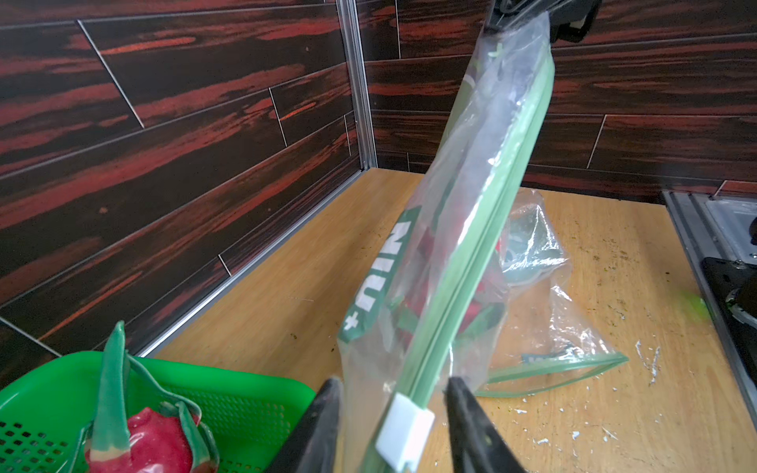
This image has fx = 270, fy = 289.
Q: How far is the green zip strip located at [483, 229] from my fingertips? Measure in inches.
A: ~2.6 in.
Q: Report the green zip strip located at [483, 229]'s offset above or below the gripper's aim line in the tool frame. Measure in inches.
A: Up 1.8 in.
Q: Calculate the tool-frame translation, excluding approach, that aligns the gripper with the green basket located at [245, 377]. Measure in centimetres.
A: Left 13.7 cm, down 13.9 cm.
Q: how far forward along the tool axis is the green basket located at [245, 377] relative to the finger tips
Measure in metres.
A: ~0.110 m.
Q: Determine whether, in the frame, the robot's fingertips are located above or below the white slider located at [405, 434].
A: Above.
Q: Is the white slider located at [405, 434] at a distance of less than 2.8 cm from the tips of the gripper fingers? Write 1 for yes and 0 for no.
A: 1
